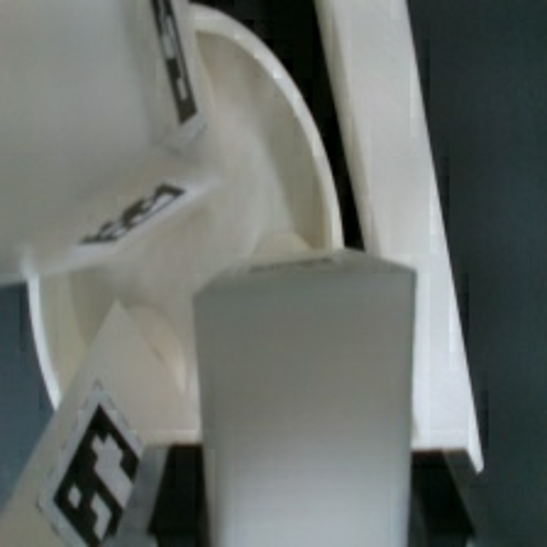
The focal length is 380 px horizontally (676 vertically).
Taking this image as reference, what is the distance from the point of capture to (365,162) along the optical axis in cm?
11.9

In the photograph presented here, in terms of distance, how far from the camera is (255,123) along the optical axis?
13.9cm

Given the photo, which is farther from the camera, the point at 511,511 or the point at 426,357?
the point at 511,511

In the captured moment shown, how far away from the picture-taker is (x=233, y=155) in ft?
0.466

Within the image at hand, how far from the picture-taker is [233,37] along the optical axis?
12.2 centimetres

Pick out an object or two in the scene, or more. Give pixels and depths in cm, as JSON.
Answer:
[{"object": "round seat", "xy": [274, 147], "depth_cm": 14.0}]

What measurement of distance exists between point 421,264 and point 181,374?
9.0cm

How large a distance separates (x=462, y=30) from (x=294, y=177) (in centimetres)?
7.0

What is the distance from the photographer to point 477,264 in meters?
0.161

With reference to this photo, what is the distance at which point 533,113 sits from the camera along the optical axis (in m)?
0.152

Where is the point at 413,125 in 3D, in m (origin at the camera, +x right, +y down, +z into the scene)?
(0.042, -0.025, 0.118)

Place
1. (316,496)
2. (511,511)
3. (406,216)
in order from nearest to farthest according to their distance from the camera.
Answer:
(316,496), (406,216), (511,511)

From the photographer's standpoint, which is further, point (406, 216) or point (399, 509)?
point (406, 216)

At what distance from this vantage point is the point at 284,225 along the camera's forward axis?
14.6 cm

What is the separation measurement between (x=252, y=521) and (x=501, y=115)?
135 millimetres

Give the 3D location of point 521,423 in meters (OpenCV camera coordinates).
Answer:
(0.111, 0.040, 0.176)

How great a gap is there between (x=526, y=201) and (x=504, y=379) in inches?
1.78

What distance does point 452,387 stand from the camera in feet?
0.443
